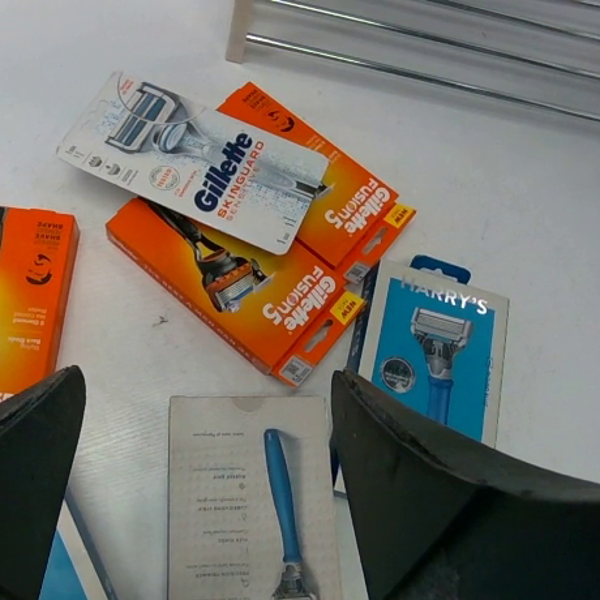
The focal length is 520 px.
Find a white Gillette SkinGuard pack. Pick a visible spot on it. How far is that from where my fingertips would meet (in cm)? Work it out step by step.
Where the fingertips would meet: at (209, 378), depth ≈ 14.9 cm
White Gillette SkinGuard pack: at (239, 179), depth ≈ 40.7 cm
Ahead = object depth - fingertip depth = 40.7 - 14.9 = 25.8 cm
Right of the fingertips ≈ 1.5 cm
Down from the fingertips ≈ -12.8 cm
Distance = sqrt(ahead^2 + right^2 + down^2) = sqrt(25.8^2 + 1.5^2 + (-12.8)^2) = 28.8 cm
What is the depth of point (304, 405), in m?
0.367
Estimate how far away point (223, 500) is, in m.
0.339
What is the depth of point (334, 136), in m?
0.497
